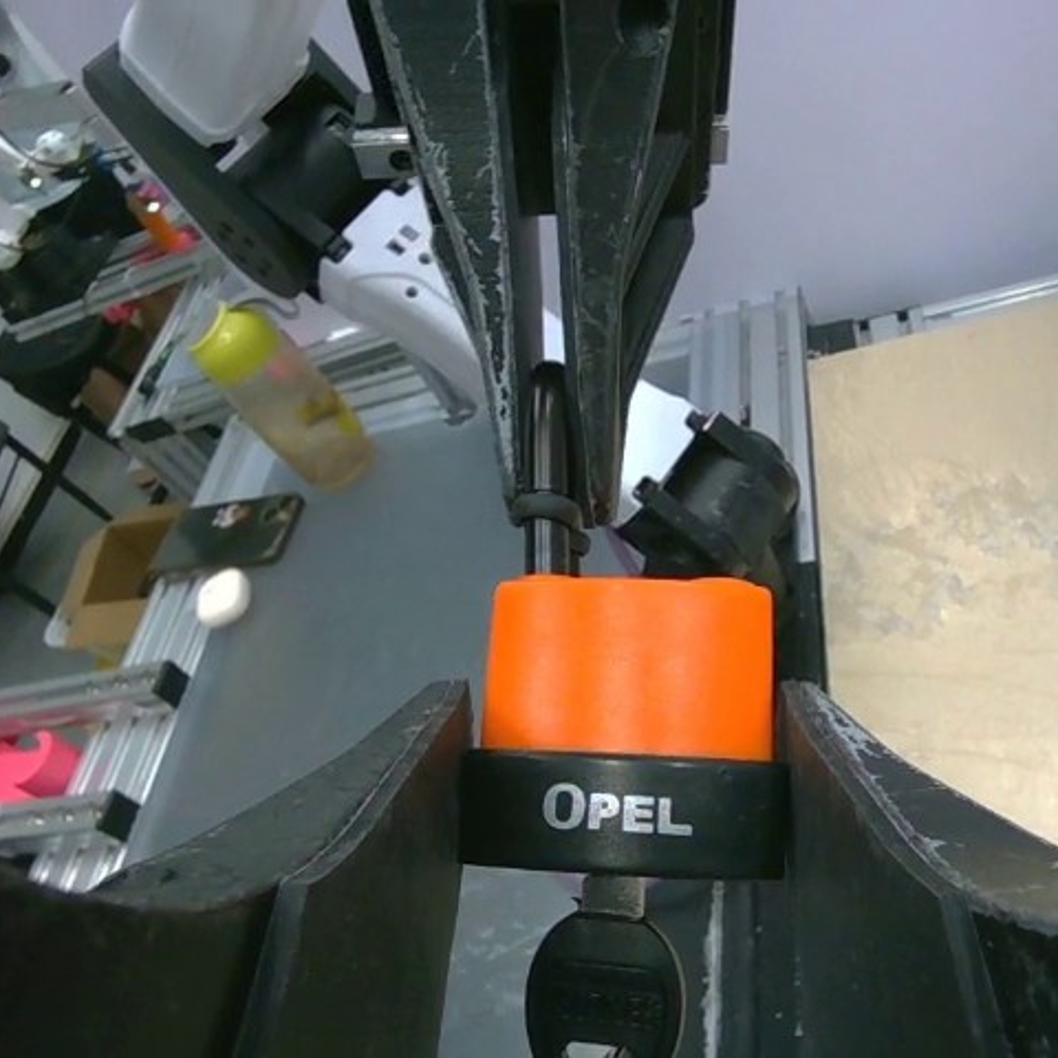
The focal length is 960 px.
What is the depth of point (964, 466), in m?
0.609
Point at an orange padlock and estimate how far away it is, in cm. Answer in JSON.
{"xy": [627, 662], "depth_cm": 13.4}
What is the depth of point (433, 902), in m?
0.106
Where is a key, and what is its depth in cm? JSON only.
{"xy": [602, 988], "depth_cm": 13.0}
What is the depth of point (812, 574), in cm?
59.8
